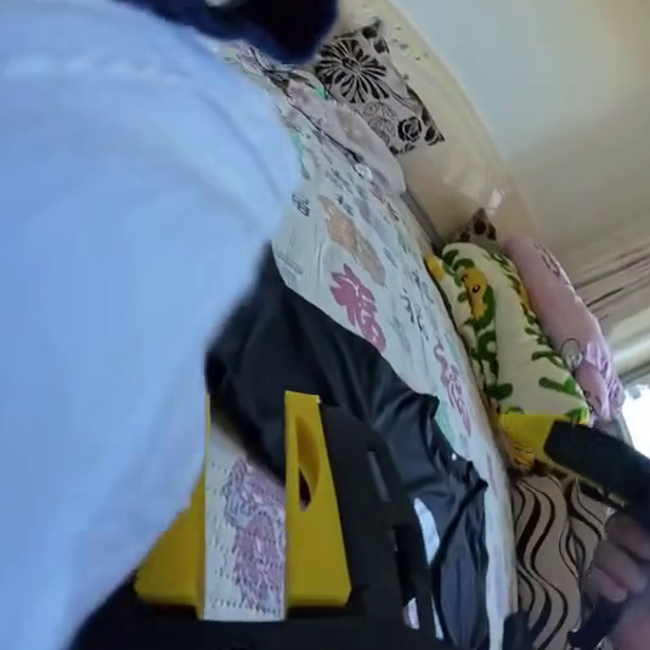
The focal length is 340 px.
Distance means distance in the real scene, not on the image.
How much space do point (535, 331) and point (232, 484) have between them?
1179mm

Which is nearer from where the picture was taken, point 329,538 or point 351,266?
point 329,538

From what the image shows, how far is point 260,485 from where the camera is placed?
17.5 centimetres

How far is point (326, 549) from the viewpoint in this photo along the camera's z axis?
64mm

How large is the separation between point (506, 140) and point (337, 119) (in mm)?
1014

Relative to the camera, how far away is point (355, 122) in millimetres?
1112

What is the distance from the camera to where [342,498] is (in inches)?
3.04

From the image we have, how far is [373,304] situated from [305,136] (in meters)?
0.466

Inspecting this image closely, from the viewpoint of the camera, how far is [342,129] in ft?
3.377

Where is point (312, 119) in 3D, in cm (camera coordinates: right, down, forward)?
(-0.8, -58.1, 89.5)

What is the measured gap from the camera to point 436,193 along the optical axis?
5.105ft

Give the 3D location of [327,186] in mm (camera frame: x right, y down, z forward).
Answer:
(12, -256, 621)

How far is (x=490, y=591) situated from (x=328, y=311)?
22.43 inches

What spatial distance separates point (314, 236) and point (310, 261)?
0.064 metres

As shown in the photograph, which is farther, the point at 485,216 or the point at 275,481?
the point at 485,216

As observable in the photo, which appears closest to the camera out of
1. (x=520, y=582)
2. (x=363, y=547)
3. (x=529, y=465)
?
(x=363, y=547)

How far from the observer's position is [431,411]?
16.98 inches

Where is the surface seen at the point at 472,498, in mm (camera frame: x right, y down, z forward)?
(232, 243, 451)

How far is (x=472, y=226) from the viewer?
5.239 ft

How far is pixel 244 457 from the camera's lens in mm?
175

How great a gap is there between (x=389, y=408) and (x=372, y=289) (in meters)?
0.206

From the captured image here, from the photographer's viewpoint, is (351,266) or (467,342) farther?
(467,342)

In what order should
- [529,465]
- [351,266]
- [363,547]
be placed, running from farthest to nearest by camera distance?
[529,465] > [351,266] > [363,547]
